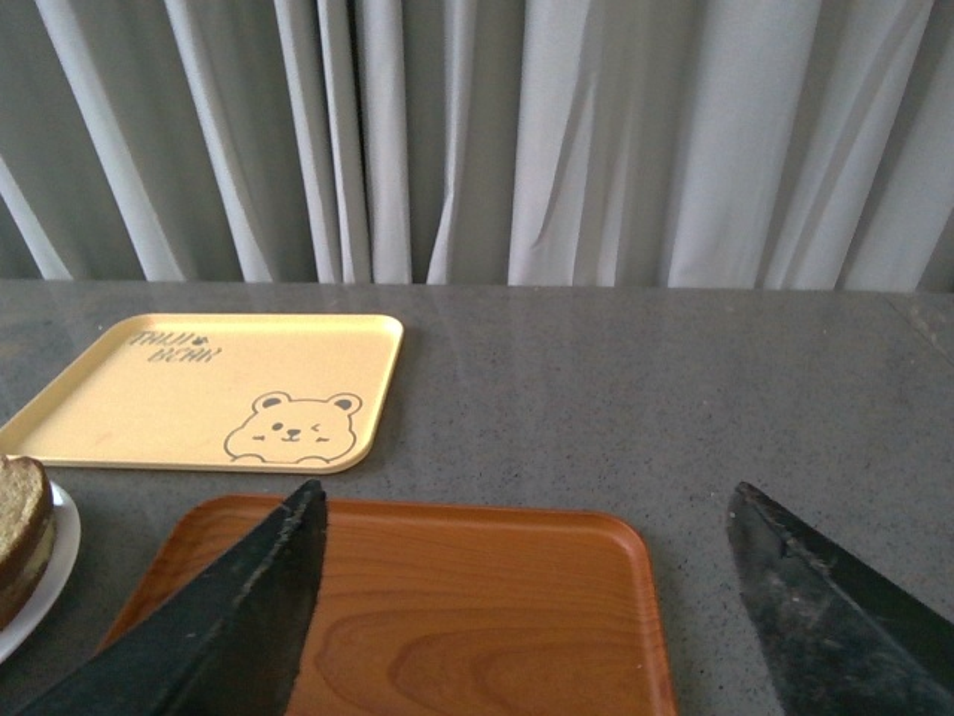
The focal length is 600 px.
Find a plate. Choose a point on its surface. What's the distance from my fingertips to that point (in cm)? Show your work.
Where the fingertips would meet: pixel (524, 498), depth ≈ 10.0 cm
Plate: pixel (173, 391), depth ≈ 53.1 cm
Forward = object depth - fingertip depth = 53.1 - 10.0 = 43.1 cm
Right of the fingertips ≈ -28.1 cm
Down from the fingertips ≈ 0.1 cm
Distance = sqrt(forward^2 + right^2 + down^2) = sqrt(43.1^2 + (-28.1)^2 + 0.1^2) = 51.5 cm
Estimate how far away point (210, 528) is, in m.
0.397
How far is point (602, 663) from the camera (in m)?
0.314
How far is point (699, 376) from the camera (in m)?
0.536
